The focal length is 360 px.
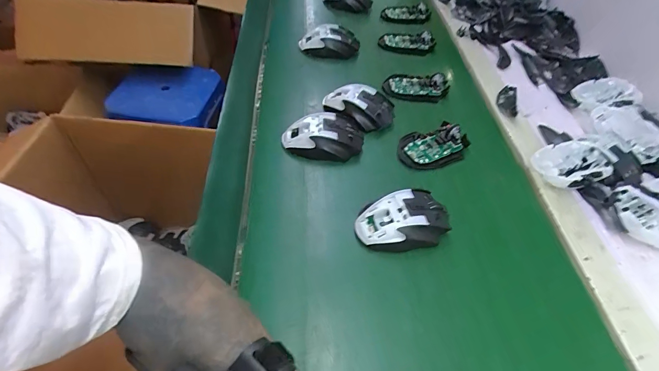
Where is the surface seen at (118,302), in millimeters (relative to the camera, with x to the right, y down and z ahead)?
(-160, 88, 270)

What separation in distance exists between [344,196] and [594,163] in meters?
0.37

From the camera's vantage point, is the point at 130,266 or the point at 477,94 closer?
the point at 130,266

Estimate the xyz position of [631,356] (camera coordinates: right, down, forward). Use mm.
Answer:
(311, 175, 368)

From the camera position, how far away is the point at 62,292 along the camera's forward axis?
0.23 meters

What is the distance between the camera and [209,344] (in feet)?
0.89

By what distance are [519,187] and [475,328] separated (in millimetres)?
222

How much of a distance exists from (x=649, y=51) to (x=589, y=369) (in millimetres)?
1192

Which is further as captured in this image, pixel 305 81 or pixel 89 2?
pixel 89 2

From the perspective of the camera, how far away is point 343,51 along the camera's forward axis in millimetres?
681

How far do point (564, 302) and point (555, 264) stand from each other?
0.166ft

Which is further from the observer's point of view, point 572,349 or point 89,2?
point 89,2

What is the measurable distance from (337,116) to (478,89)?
29.7 cm

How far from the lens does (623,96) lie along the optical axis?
0.65 metres

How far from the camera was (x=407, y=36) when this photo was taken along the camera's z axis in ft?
2.46

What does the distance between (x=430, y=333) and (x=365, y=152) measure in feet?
0.86

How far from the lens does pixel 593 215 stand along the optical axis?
1.622ft

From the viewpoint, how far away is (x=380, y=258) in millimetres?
430

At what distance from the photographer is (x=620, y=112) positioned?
23.30 inches

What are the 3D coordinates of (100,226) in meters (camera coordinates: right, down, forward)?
(-0.180, 0.032, 0.281)

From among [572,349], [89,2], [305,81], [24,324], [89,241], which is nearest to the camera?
[24,324]

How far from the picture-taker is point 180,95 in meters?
1.05

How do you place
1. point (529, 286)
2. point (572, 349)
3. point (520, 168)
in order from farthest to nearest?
point (520, 168), point (529, 286), point (572, 349)
